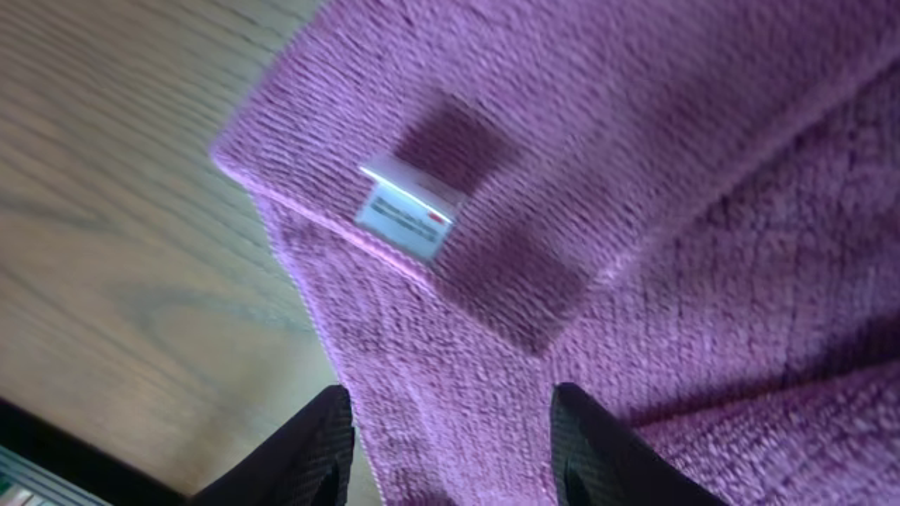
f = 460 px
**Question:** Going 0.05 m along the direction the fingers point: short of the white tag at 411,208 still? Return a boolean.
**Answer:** false

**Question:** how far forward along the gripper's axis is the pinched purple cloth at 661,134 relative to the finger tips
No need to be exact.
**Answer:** 0.02 m

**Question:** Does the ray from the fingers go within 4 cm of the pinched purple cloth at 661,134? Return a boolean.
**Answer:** false

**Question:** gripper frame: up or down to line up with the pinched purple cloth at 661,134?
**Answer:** up

